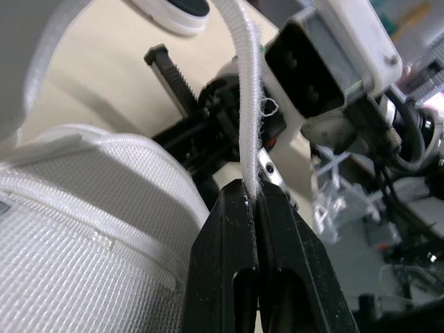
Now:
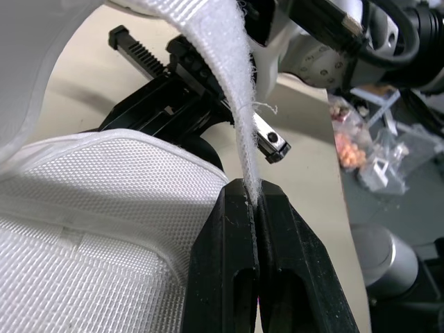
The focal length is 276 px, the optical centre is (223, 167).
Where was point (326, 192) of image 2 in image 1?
hidden
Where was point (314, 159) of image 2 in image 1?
hidden
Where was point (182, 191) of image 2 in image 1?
hidden
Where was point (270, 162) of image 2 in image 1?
hidden
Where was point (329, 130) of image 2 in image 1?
[308, 184]
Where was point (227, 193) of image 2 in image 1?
on the gripper
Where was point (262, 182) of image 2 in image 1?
on the gripper
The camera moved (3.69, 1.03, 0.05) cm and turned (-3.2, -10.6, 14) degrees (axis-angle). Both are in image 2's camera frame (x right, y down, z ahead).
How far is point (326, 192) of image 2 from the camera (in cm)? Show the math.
Match in image 1: hidden, so can't triangulate
Estimated depth ≈ 20.6 cm
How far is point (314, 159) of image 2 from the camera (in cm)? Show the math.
Match in image 1: hidden, so can't triangulate
Estimated depth ≈ 22.5 cm
